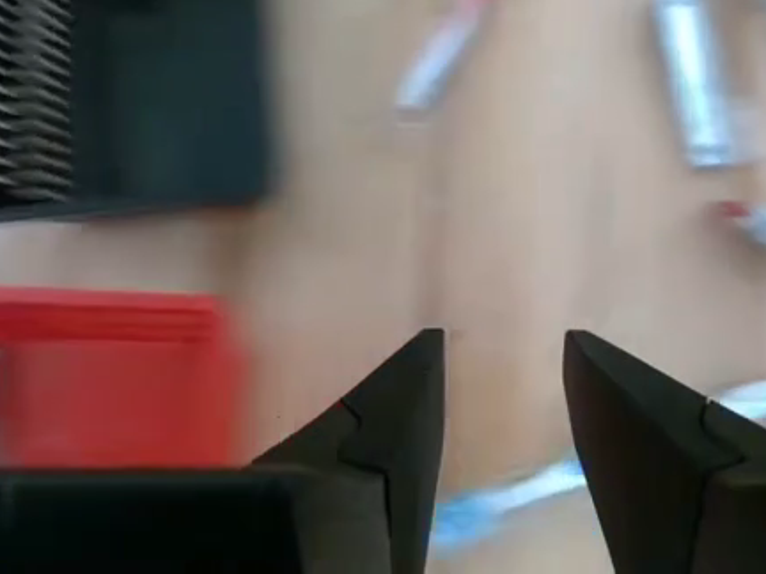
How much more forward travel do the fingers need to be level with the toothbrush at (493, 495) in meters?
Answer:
0.075 m
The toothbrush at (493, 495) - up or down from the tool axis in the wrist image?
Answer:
down
